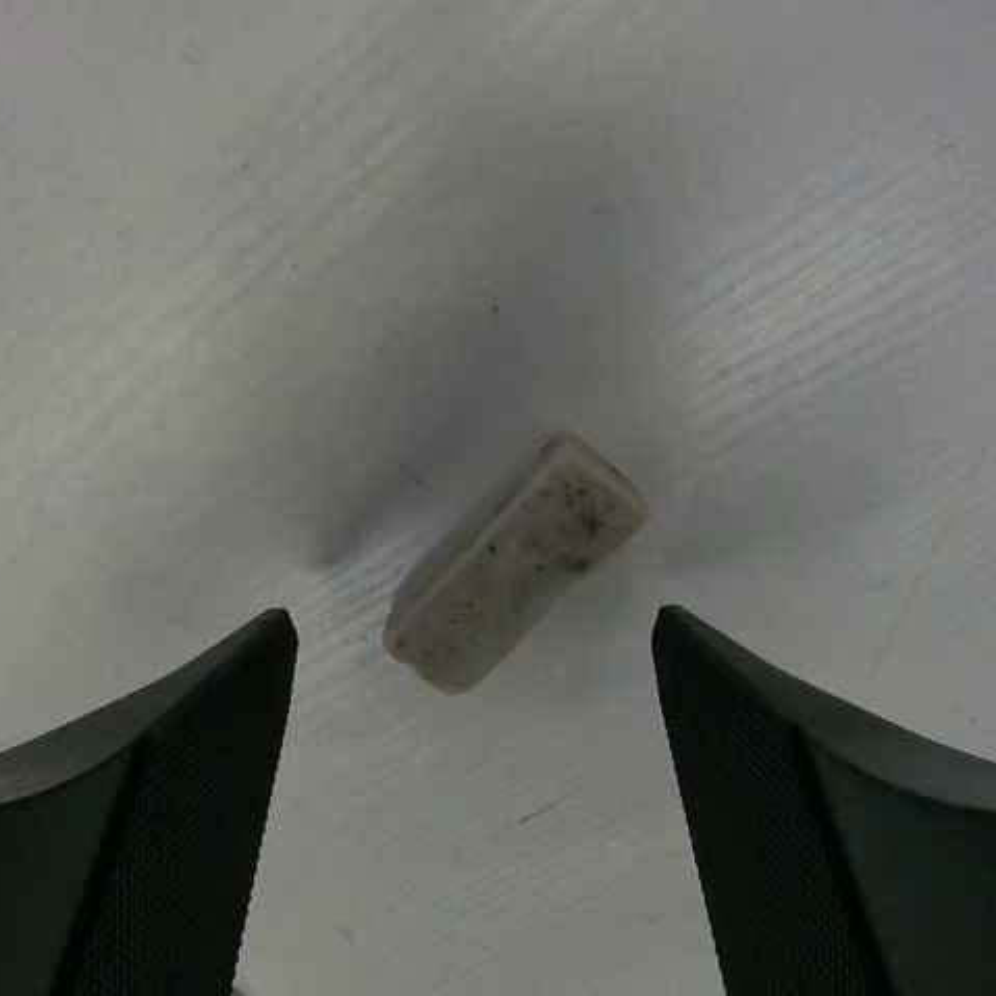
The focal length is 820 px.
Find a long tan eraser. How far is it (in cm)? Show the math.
Position in the image: (556, 518)
Endpoints: (408, 661), (609, 466)
Size in pixels = sqrt((609 - 408)^2 + (661 - 466)^2) = 280 px
Physical size: about 5.4 cm
Distance = focal length * physical size / size in pixels = 820 * 5.4 / 280 = 15.8 cm
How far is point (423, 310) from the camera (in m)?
0.141
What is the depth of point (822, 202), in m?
0.132
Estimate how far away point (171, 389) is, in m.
0.148
